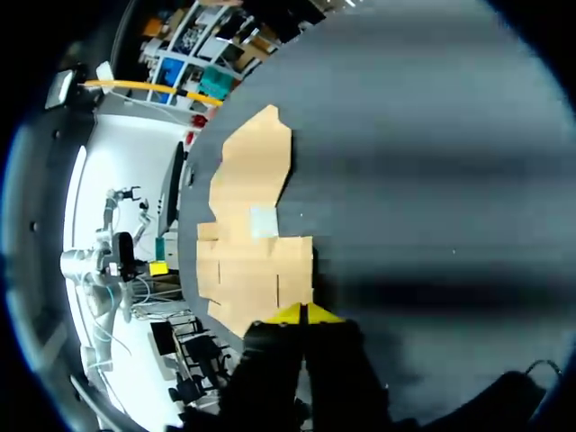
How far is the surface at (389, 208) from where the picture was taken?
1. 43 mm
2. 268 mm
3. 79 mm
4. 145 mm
4.
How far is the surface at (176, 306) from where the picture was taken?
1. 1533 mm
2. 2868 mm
1.
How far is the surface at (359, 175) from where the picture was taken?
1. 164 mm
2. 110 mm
1.
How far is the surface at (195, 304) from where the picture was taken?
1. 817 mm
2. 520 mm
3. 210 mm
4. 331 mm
2.
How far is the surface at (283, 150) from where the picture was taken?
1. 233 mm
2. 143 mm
1.
